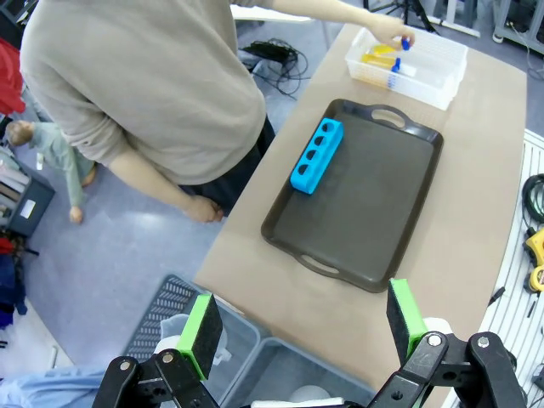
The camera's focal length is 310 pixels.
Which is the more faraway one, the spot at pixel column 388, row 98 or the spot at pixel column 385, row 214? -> the spot at pixel column 388, row 98
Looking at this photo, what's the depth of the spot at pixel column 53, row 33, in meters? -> approximately 0.326m
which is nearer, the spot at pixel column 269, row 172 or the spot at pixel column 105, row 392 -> the spot at pixel column 105, row 392
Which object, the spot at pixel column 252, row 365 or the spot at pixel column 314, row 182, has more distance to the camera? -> the spot at pixel column 314, row 182
